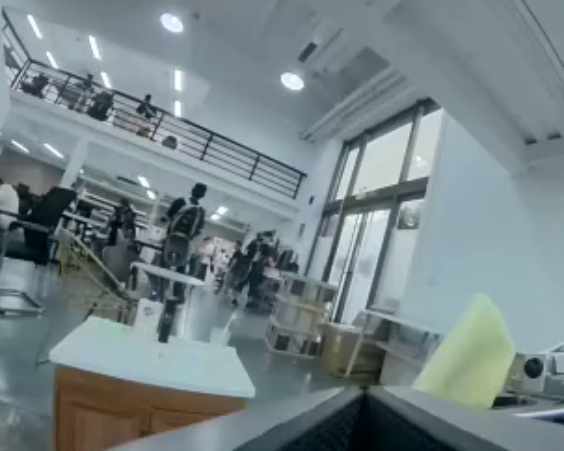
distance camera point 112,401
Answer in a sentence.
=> In camera coordinates, point 112,401 has a depth of 0.71 metres.
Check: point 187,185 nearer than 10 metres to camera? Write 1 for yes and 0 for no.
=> 1
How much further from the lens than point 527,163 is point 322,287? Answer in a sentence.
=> The front-to-back separation from point 527,163 back to point 322,287 is 1.30 metres.
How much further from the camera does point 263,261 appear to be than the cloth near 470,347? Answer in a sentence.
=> The depth gap between the cloth near 470,347 and the farther point 263,261 is 5.44 metres.
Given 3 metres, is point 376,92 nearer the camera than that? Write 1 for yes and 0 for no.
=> 0
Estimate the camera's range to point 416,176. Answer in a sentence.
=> Point 416,176 lies at roughly 3.95 metres from the camera.
